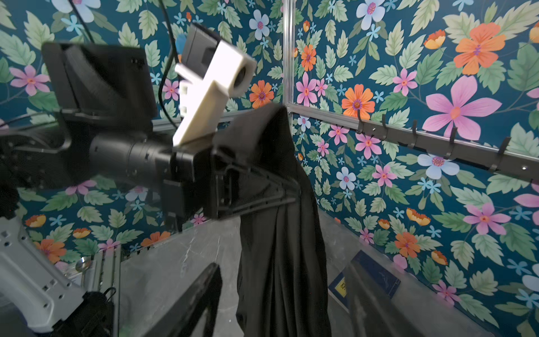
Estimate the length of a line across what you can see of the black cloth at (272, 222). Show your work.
Physical size: about 8.2 cm
Edges: (240, 227), (318, 217)
Size in pixels = sqrt((318 - 240)^2 + (227 - 217)^2) = 79 px
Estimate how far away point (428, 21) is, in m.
0.426
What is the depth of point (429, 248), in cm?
54.9
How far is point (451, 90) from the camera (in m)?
0.427
